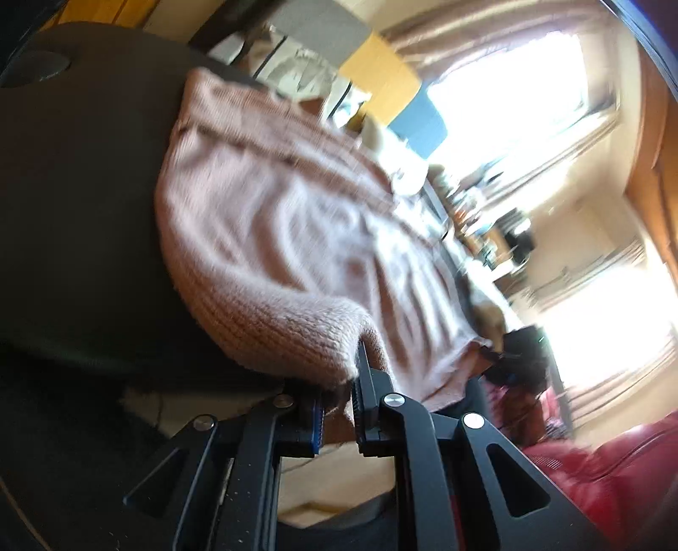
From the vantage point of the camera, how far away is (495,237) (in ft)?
7.288

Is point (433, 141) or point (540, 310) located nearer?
point (433, 141)

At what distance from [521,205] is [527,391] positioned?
2920 millimetres

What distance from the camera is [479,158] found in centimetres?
163.4

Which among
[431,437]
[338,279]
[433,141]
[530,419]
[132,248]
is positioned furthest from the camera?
[433,141]

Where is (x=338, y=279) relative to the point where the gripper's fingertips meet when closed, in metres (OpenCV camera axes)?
(0.004, -0.038, 0.100)

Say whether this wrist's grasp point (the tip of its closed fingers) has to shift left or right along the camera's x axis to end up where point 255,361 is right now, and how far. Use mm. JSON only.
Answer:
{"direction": "left", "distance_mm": 27}

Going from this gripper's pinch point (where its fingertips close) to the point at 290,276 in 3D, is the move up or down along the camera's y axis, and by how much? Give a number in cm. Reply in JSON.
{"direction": "up", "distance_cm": 4.0}

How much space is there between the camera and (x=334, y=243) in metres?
0.253

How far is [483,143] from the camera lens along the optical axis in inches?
59.37

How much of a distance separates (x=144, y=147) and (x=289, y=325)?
18.6 centimetres

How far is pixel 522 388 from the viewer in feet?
0.967

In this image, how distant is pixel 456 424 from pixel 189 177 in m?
0.202

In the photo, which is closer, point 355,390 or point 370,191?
point 355,390

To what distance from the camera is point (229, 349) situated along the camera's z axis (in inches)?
3.46

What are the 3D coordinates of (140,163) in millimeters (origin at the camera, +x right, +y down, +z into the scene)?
(-138, -86, 134)

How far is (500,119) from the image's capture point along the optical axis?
1311 millimetres

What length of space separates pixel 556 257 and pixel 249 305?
350.3 cm

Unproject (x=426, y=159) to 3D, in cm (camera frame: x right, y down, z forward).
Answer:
(51.2, -68.5, 127.1)

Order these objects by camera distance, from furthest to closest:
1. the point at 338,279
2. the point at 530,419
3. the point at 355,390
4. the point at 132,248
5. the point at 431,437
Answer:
the point at 530,419 > the point at 338,279 > the point at 132,248 > the point at 355,390 > the point at 431,437

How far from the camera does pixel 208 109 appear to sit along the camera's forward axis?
0.658 ft

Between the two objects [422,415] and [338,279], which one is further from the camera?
[338,279]

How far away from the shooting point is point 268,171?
0.214 m

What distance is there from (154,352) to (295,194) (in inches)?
6.88

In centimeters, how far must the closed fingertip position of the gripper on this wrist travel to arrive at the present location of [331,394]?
4.8

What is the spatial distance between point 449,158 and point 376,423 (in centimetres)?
195.1

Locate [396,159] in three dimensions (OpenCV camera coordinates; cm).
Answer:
(27.4, -54.2, 103.0)
